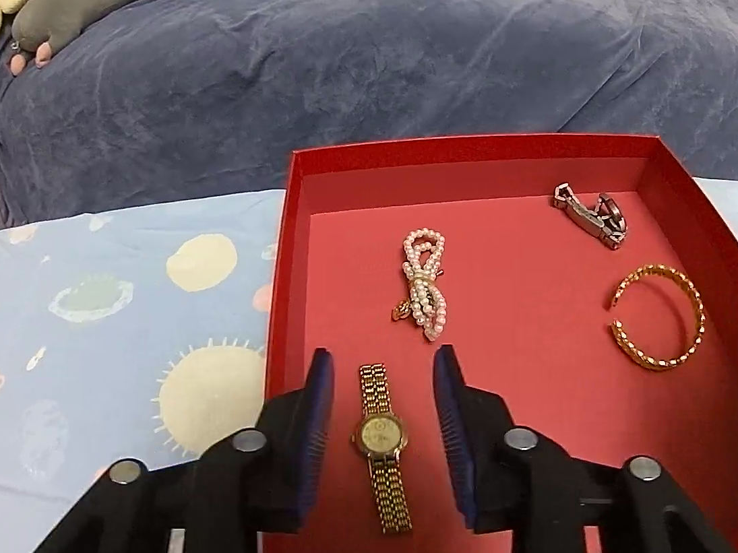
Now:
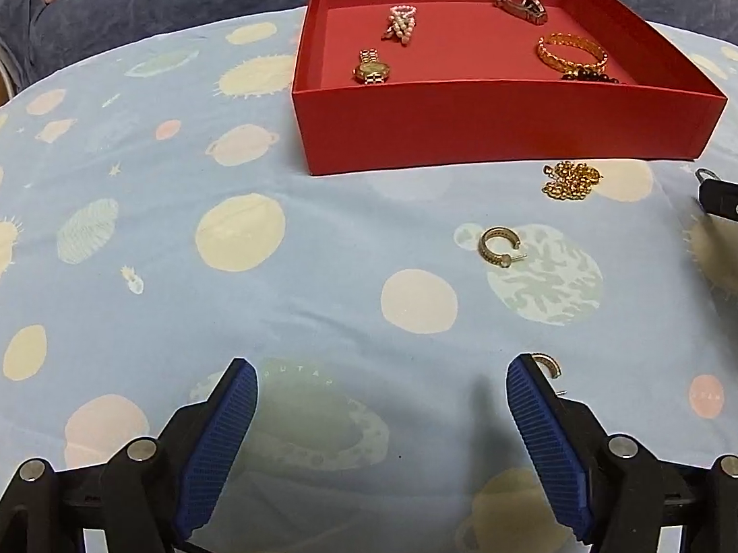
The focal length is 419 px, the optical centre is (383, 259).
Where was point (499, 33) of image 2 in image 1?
[564, 286]
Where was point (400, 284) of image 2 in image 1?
out of view
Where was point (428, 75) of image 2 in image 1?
hidden
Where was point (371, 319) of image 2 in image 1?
out of view
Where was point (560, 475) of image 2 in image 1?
on the gripper
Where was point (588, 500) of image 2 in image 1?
on the gripper
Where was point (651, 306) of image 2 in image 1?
out of view
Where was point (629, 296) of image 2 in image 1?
out of view
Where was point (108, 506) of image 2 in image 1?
on the gripper
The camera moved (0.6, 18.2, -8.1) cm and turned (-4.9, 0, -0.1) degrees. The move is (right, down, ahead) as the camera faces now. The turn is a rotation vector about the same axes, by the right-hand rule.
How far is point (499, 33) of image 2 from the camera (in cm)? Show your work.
In image 1: (564, 286)
Lens distortion: too large to triangulate
Depth ≈ 29.8 cm
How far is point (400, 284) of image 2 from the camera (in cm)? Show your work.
In image 1: out of view, so can't triangulate
Depth ≈ 16.6 cm
